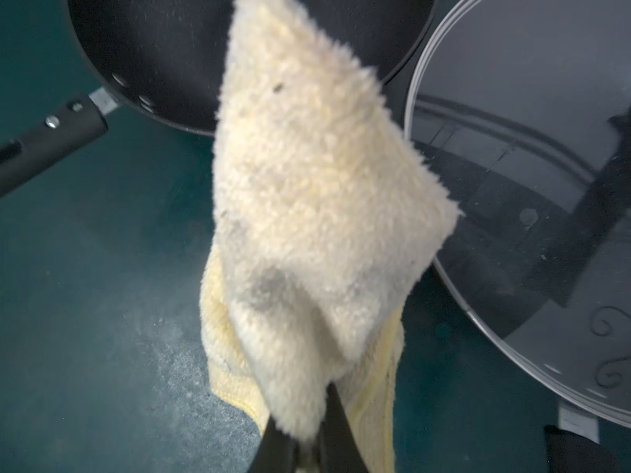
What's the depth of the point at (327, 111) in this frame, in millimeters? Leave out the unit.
54
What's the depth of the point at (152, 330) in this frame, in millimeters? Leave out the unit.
240
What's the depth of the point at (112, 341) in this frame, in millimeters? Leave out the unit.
237
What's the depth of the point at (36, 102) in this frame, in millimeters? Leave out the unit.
274
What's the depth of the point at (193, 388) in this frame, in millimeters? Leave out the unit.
233
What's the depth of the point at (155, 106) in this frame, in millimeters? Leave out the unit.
197
